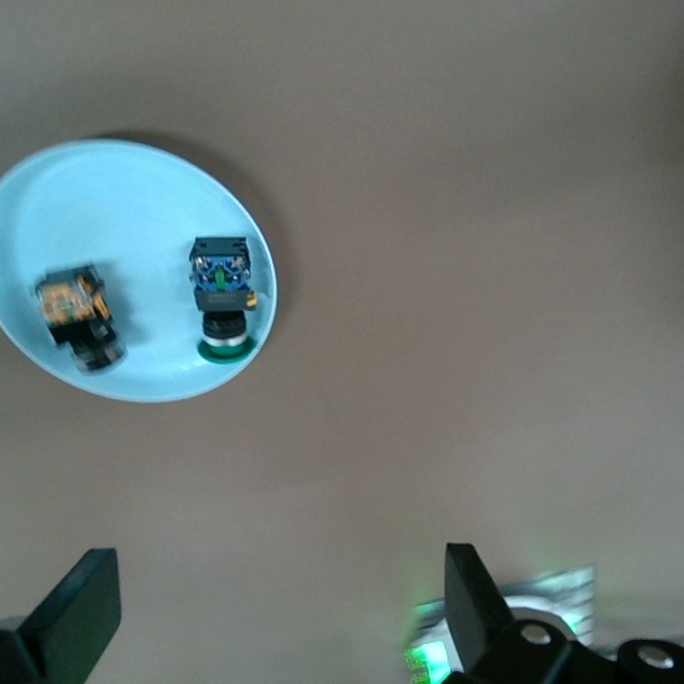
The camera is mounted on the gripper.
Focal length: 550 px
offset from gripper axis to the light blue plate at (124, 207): left: 4 inches, up: 5 inches
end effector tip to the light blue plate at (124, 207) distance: 10 inches
